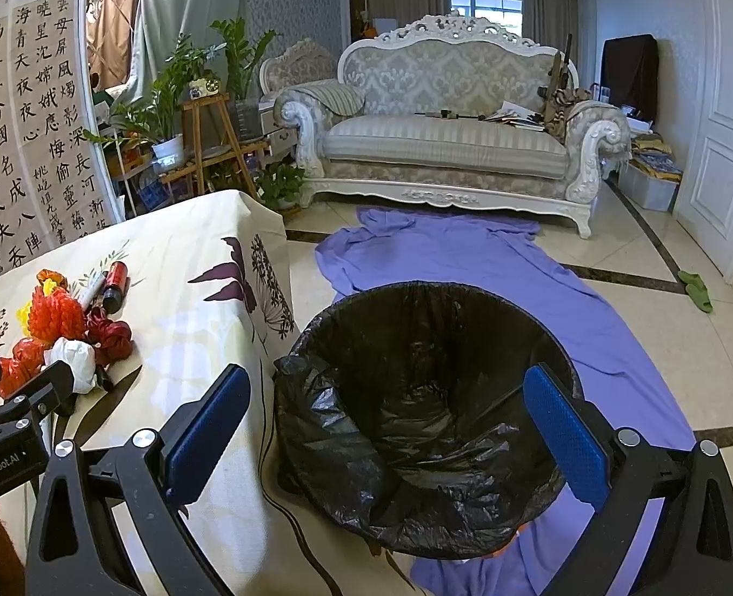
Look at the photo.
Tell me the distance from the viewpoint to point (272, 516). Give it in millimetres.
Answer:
about 142 millimetres
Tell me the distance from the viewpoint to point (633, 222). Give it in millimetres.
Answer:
about 1586 millimetres
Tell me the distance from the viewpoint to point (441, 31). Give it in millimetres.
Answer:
about 1676 millimetres
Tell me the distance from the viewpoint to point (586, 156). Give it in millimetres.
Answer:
about 1219 millimetres
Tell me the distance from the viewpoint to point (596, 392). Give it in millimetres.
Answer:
about 785 millimetres
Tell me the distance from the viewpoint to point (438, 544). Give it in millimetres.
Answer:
about 172 millimetres
